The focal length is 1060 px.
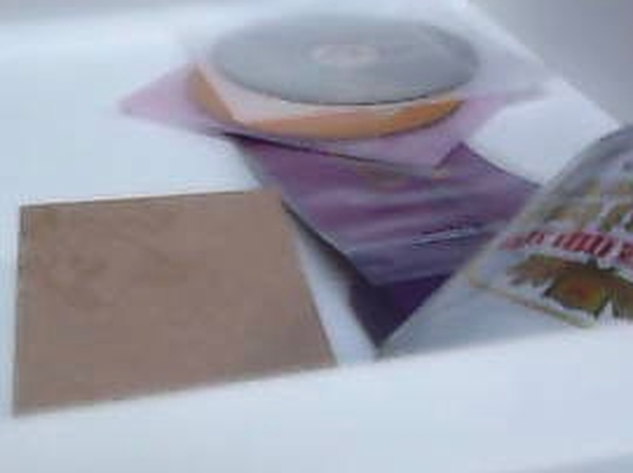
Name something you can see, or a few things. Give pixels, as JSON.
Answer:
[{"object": "brown card", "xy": [158, 291]}]

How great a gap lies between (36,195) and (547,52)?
0.24 metres

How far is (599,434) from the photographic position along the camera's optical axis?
0.11m

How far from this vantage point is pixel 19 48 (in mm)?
486

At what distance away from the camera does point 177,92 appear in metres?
0.46

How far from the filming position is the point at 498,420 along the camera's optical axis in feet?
0.37

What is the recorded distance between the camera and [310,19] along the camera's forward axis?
1.691 feet

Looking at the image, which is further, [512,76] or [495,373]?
[512,76]

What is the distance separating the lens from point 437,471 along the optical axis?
0.357 feet

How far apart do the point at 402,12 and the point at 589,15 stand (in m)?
0.09

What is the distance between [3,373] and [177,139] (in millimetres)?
160

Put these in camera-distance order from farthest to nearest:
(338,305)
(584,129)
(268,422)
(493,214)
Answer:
(584,129), (493,214), (338,305), (268,422)

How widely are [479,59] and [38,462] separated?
1.361 feet

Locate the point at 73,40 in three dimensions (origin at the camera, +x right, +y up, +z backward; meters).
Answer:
(-0.112, 0.090, -0.490)

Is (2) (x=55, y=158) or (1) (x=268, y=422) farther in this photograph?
(2) (x=55, y=158)

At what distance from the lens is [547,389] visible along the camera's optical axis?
0.382ft

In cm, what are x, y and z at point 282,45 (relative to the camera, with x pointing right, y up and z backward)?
(-1.6, 8.6, -49.1)

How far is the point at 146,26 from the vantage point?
0.50 metres
